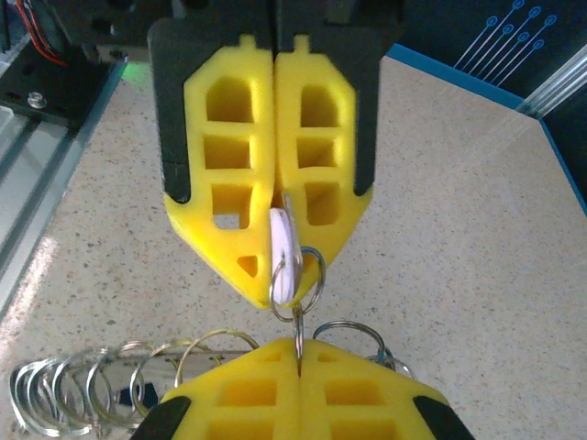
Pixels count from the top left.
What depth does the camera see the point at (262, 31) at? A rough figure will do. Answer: Its depth is about 8 cm.
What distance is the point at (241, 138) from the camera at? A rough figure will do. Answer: I'd say 8 cm.
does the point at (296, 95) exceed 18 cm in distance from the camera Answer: nope
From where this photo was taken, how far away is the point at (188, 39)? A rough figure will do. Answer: It's 7 cm away.
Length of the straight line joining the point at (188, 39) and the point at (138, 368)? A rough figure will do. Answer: About 22 cm apart.
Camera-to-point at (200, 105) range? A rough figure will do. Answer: 8 cm or so.
